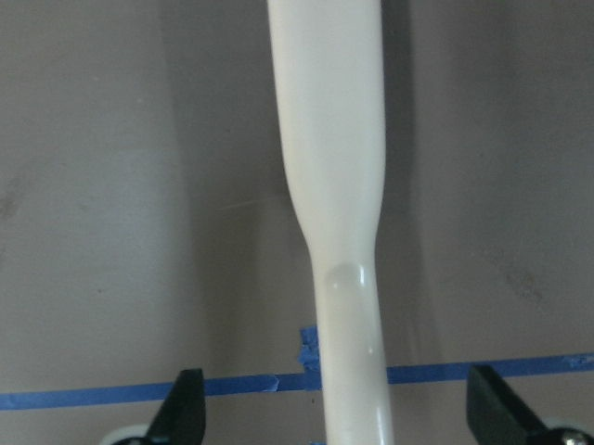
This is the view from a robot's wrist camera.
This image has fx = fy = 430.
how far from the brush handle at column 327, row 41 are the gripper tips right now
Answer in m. 0.121 m
